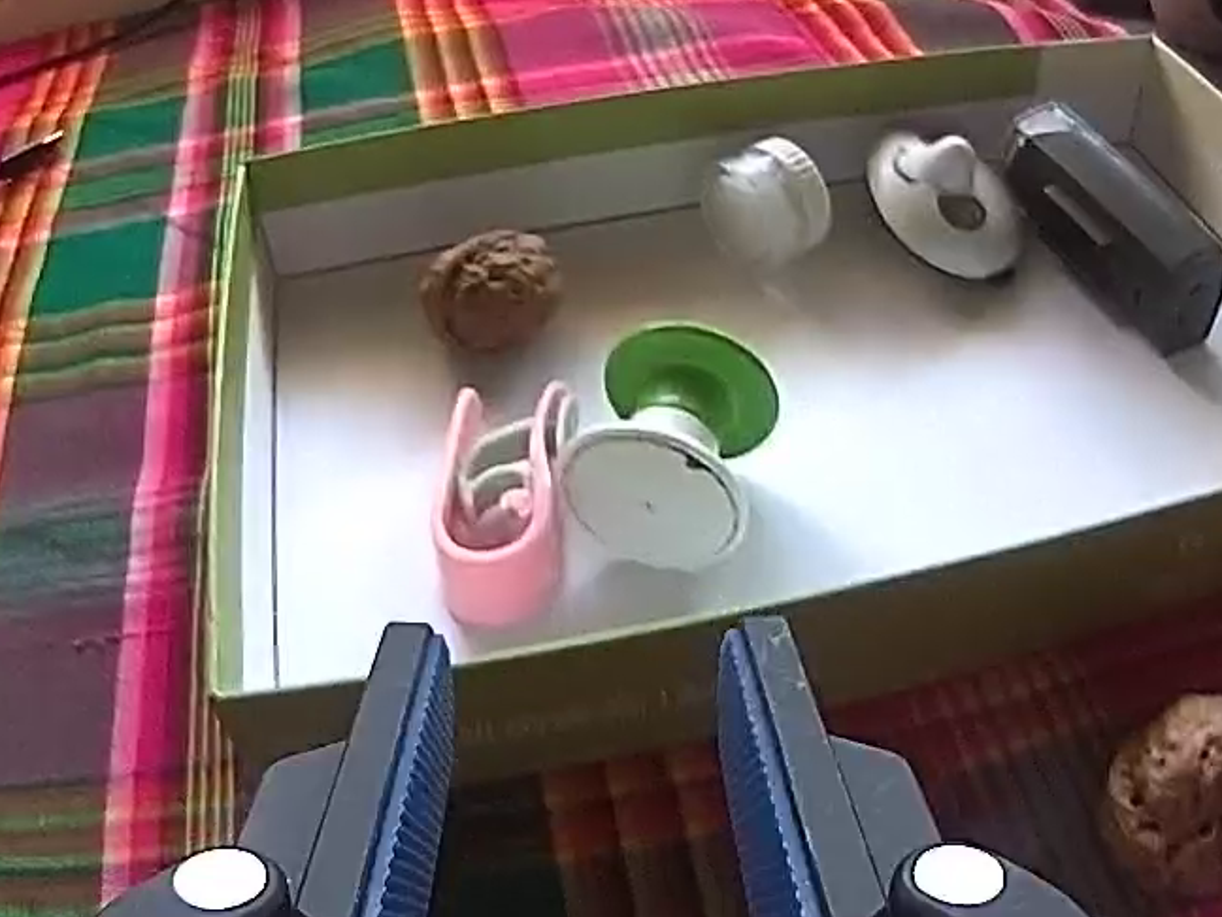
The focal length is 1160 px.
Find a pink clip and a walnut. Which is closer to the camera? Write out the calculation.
Pink clip: at (500, 527), depth ≈ 20.2 cm
Walnut: at (489, 289), depth ≈ 23.7 cm
Comparison: 20.2 < 23.7
Answer: pink clip
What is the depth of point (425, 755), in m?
0.099
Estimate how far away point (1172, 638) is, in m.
0.187
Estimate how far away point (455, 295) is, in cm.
23.8
